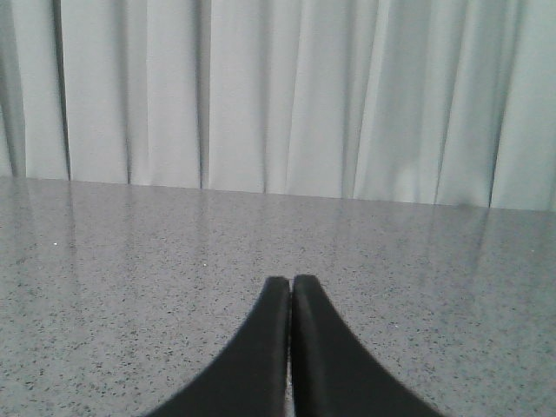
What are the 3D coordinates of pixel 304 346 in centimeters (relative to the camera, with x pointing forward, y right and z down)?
(9.0, 0.8, 3.3)

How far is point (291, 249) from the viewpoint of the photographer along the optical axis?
0.53 meters

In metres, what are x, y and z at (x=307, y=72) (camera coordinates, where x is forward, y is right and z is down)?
(0.707, 0.065, -0.193)

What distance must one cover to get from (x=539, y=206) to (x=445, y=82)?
0.882 ft

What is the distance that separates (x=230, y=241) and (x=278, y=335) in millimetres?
459

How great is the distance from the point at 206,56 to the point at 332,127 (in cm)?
24.7

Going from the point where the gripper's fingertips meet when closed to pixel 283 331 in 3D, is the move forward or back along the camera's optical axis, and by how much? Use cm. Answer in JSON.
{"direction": "back", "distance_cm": 3.2}

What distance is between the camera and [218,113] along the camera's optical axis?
73.7 centimetres

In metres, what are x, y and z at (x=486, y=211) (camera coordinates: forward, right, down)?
(0.722, 0.364, 0.036)

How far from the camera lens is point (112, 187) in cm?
75.5

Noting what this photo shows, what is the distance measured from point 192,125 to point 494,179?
0.53m

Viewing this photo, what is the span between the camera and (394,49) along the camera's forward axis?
692 millimetres

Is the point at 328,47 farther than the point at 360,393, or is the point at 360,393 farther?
the point at 328,47

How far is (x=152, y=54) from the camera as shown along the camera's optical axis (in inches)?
28.15

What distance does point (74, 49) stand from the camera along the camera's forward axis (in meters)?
0.72

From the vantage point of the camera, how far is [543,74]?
0.69m

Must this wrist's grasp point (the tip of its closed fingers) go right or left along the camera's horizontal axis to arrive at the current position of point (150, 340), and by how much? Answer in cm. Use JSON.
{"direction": "left", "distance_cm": 9.2}

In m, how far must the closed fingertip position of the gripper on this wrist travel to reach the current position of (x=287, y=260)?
0.38

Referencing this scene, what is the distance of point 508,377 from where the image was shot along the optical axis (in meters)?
0.32

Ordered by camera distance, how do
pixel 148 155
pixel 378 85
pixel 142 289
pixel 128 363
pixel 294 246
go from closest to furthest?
1. pixel 128 363
2. pixel 142 289
3. pixel 294 246
4. pixel 378 85
5. pixel 148 155

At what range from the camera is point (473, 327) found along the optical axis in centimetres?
37.8

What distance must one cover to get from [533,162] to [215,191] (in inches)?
21.19

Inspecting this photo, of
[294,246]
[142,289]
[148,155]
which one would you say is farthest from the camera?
[148,155]

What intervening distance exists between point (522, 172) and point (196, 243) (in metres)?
0.56

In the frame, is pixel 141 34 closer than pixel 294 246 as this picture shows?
No

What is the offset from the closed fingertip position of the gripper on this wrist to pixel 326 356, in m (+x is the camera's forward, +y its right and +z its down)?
(-0.042, 0.010, 0.000)

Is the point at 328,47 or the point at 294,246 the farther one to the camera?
the point at 328,47
